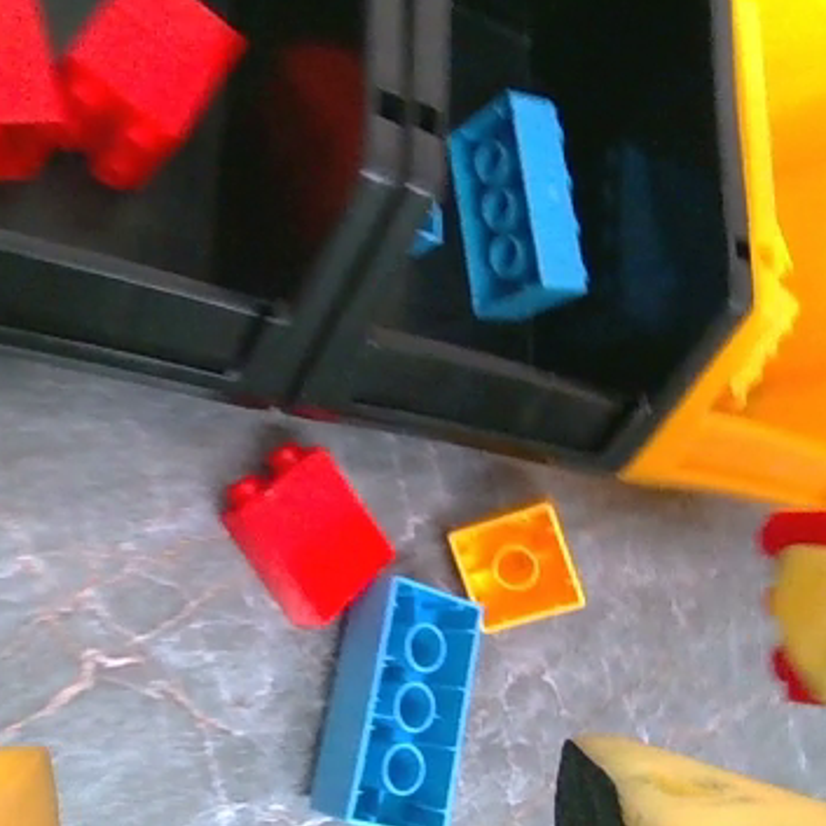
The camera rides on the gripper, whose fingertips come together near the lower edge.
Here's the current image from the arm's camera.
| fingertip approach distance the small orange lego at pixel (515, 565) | 165 mm |
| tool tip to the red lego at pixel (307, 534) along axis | 141 mm |
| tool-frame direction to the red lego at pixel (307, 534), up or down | Down |
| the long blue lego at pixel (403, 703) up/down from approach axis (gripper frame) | Down: 100 mm |
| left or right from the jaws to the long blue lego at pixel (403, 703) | Right |
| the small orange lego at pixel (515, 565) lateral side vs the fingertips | Right |
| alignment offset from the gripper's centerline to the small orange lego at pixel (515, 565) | Right: 64 mm / down: 79 mm |
